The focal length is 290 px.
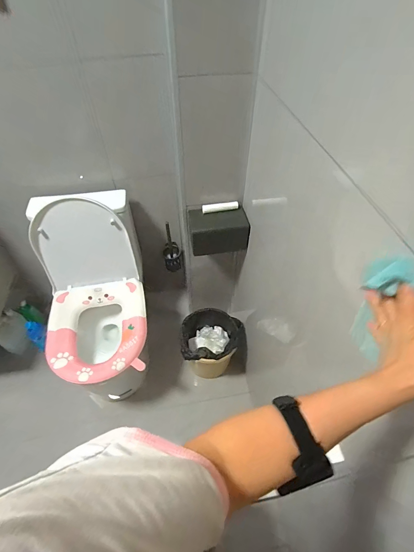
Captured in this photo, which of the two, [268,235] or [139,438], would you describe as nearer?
[139,438]

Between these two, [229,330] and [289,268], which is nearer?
[289,268]

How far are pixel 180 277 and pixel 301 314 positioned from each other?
761 millimetres

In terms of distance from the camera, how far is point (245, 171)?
3.215 feet

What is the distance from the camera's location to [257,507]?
3.574 ft

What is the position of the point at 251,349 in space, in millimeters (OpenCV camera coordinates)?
(213, 354, 1391)

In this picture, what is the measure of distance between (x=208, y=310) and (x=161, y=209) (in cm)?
57.7

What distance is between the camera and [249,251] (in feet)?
4.03

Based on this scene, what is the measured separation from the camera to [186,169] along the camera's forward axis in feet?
3.10

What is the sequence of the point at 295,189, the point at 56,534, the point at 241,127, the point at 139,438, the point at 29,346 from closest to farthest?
1. the point at 56,534
2. the point at 139,438
3. the point at 241,127
4. the point at 295,189
5. the point at 29,346

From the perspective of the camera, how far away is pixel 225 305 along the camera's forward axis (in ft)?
4.72

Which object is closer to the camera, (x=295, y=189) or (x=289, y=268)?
(x=295, y=189)

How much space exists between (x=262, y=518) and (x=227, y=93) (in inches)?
56.90

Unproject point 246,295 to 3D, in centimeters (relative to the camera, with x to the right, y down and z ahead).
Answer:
(18.3, 9.3, 134.7)

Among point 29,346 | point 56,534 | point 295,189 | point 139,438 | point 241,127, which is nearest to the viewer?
point 56,534

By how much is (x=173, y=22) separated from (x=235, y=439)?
2.713ft

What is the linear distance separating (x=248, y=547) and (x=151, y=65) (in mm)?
1848

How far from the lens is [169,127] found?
2.816ft

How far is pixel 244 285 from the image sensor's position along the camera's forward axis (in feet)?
4.34

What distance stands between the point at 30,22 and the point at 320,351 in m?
1.47

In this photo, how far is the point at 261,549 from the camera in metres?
1.03

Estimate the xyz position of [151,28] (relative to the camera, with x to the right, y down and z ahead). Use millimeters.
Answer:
(-215, -960, 1119)

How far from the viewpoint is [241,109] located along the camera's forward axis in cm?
84.7
